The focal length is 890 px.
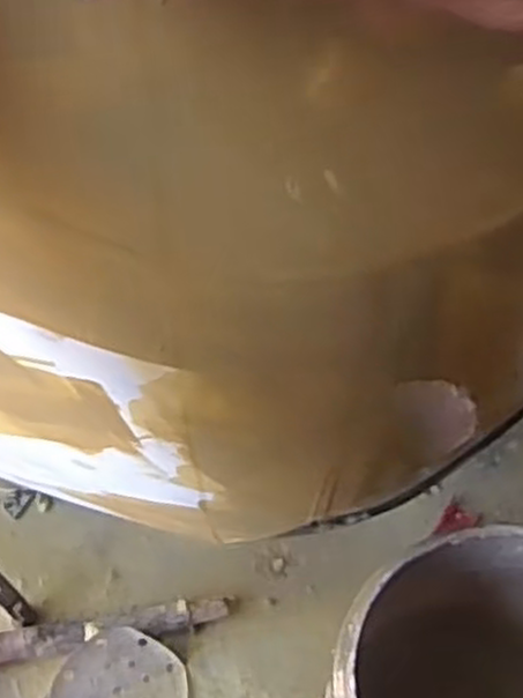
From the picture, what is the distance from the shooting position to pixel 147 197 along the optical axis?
10.76 inches

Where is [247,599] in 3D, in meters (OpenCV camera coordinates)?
(-0.017, 0.272, 0.947)

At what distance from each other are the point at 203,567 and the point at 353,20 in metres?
0.776

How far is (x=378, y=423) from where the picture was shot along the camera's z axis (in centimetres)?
40.0

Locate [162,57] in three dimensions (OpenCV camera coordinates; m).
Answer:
(-0.029, -0.082, 0.256)

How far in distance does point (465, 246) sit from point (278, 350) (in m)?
0.074

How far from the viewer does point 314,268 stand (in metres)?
0.298

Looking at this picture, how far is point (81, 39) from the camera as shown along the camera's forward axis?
0.818 feet

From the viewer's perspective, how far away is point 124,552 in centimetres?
96.5

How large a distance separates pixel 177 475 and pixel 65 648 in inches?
22.09

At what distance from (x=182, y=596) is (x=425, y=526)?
0.279m

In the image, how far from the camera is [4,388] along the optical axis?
0.406 meters

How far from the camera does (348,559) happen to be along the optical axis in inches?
38.23

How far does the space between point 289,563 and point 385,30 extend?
0.774 m

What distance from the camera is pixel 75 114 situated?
10.24 inches

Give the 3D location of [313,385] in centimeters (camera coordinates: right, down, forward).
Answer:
(1.9, 1.5, 35.2)

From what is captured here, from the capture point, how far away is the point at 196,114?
0.265 m
